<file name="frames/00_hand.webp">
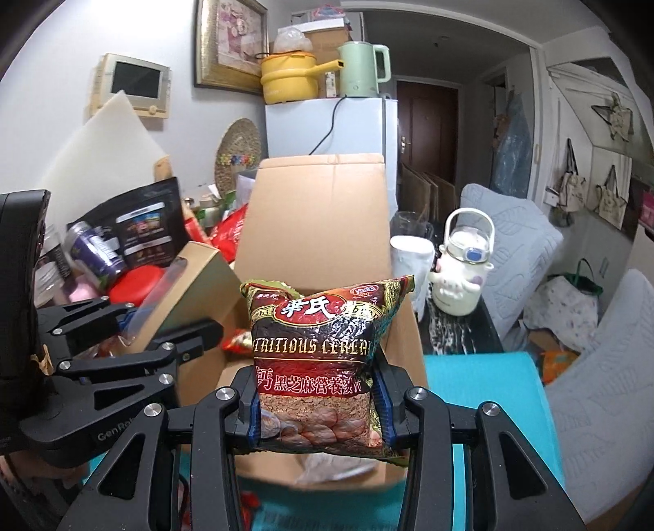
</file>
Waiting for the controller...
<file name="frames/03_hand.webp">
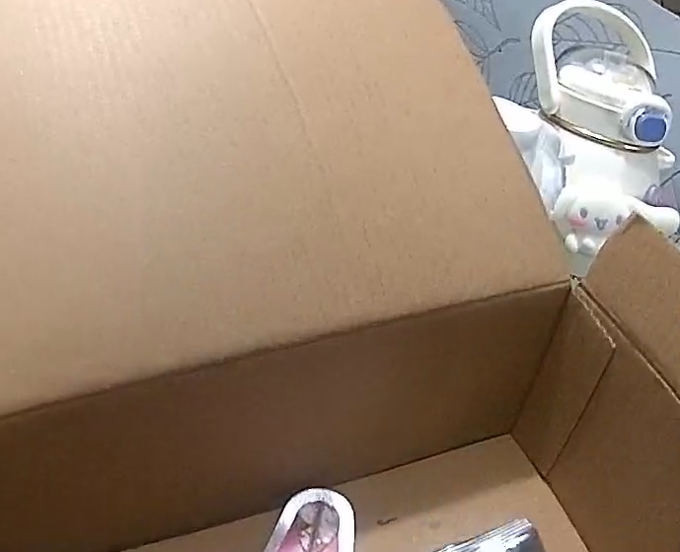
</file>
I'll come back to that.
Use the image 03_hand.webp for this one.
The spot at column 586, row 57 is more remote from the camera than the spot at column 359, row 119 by 0.13 m.
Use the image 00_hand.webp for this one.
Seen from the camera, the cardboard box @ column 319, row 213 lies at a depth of 0.37 m.
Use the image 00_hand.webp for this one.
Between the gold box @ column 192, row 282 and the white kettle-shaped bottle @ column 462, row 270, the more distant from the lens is the white kettle-shaped bottle.
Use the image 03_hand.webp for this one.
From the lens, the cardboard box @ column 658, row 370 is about 0.19 m away.
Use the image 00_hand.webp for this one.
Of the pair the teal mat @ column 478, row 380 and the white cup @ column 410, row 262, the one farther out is the white cup.
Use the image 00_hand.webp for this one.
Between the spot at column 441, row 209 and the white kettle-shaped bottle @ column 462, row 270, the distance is 0.76 m.
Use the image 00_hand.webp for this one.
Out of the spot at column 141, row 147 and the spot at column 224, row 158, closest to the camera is the spot at column 141, row 147.
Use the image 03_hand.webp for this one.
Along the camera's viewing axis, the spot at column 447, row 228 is 0.21 m out.
